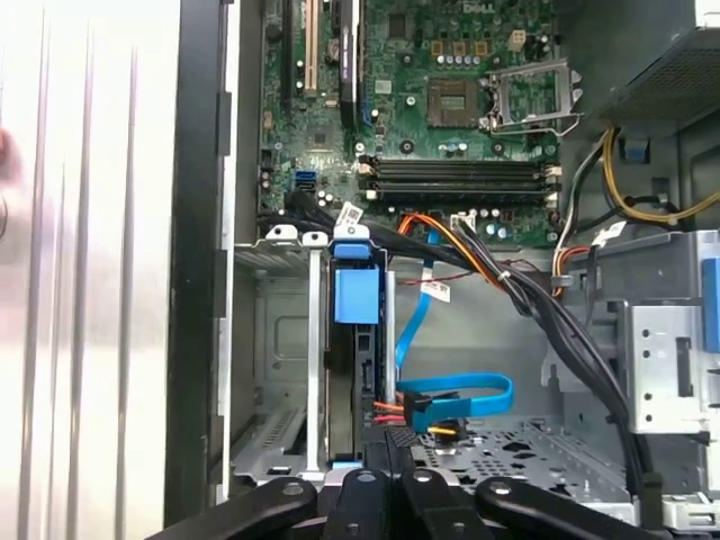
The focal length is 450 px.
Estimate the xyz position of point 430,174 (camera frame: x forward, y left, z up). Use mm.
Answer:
(355, -57, 81)

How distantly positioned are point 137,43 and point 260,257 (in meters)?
0.27

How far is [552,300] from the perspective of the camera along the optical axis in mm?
291

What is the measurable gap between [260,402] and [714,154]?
40.6cm

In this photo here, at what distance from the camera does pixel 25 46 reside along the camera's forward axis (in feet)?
1.28

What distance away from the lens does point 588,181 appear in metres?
0.37

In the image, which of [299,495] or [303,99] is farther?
[303,99]

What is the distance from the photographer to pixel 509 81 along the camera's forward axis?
1.207 ft

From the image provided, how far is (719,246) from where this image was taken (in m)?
0.21

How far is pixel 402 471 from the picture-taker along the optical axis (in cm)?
13.1

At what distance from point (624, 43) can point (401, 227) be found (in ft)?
0.62

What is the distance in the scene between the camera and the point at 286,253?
26.2 cm

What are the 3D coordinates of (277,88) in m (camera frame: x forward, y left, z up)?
(0.367, 0.067, 0.156)

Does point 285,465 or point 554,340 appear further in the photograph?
point 554,340

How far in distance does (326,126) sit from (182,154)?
0.601ft

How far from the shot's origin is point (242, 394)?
31.2 cm

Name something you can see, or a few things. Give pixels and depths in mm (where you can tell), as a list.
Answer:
- blue flat cable (482, 405)
- metal drive cage (271, 371): 367 mm

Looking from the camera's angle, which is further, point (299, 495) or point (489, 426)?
point (489, 426)
